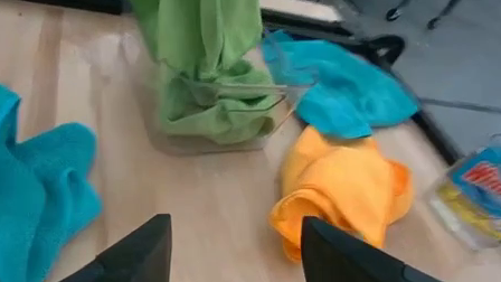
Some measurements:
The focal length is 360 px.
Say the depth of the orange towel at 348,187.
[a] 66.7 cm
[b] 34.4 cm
[b] 34.4 cm
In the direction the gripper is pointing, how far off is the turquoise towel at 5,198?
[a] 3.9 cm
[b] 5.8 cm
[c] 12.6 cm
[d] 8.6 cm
[c] 12.6 cm
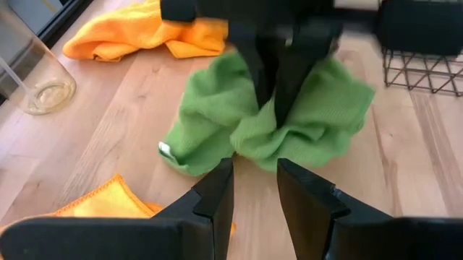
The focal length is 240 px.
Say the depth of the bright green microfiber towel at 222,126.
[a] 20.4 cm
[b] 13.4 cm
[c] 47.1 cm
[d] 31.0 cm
[a] 20.4 cm
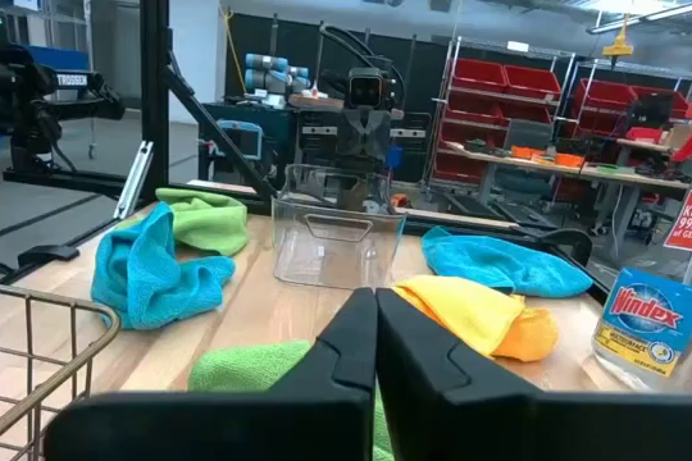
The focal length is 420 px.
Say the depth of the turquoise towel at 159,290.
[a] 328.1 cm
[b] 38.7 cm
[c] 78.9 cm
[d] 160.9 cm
[b] 38.7 cm
